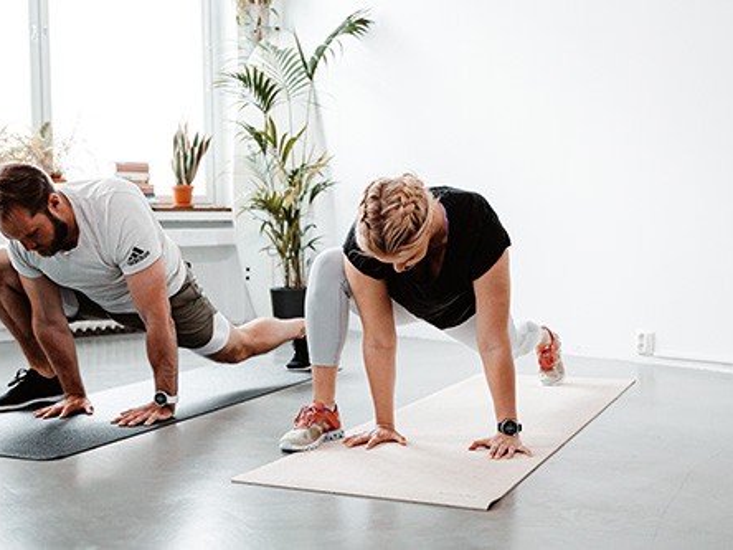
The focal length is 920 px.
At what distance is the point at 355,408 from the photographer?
10.2 ft

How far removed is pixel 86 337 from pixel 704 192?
131 inches

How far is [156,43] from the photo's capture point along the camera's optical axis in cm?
594

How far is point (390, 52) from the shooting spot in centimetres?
515

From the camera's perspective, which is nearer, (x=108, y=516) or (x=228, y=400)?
(x=108, y=516)

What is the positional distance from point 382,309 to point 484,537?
76 cm

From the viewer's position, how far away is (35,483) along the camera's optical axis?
219 cm

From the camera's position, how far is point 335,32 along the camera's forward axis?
17.0 ft

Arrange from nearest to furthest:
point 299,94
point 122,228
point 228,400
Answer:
point 122,228
point 228,400
point 299,94

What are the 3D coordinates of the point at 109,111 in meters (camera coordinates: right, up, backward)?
(-1.60, 1.02, -5.71)

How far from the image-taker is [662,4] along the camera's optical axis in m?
3.98

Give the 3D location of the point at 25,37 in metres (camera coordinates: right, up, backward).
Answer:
(-2.01, 1.40, -5.37)

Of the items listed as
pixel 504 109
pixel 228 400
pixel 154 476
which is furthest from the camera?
pixel 504 109

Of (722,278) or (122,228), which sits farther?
(722,278)

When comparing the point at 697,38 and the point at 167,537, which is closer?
the point at 167,537

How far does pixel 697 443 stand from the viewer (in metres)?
2.61

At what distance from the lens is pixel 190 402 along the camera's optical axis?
3.19 meters

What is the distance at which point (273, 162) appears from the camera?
5575 millimetres

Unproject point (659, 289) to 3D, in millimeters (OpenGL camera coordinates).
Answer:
(1279, -65, -4068)

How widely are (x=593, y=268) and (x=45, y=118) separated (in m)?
3.28

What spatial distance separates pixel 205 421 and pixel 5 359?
187 cm

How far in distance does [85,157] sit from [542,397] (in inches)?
138

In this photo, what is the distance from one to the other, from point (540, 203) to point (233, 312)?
2306mm
